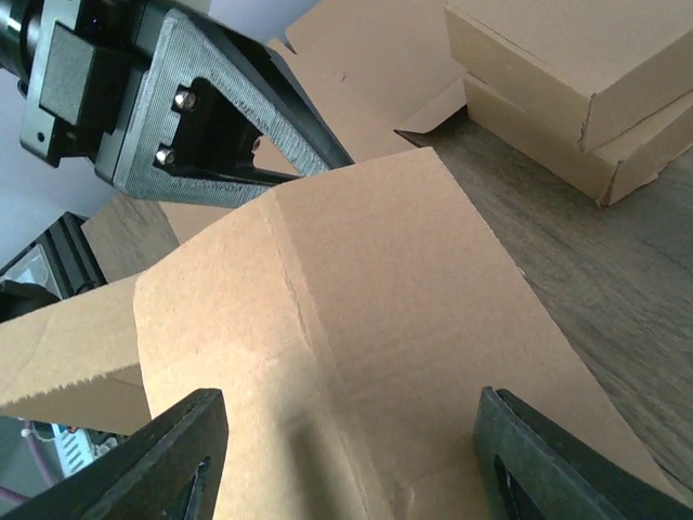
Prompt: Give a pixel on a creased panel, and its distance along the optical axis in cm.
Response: (410, 302), 12.0 centimetres

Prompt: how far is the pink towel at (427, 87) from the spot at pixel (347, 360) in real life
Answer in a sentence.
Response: No pink towel in view, so I can't say.

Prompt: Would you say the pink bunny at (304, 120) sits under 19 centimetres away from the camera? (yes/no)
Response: This image doesn't seem to have a pink bunny in it.

